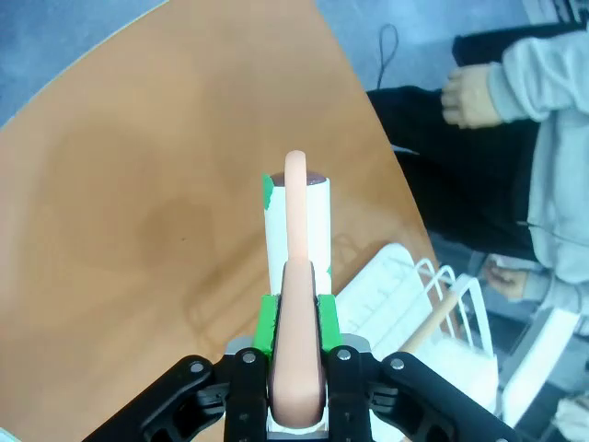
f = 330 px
(1) Ranking the lint roller @ (296, 222) and the table @ (139, 184) by distance from the camera, which comes out farther?
Solution: The table
(2) How far off is the point at (295, 13) from whoever took this picture (cm)?
Solution: 29.8 centimetres
(3) Can you tell how far the point at (167, 387) is from the camera (cm)?
Solution: 8.5 centimetres
(4) Depth reading at the point at (90, 95) (cm)?
Solution: 23.1 centimetres
(5) What depth does the camera see the point at (13, 250) at (cm)?
Solution: 22.1 centimetres
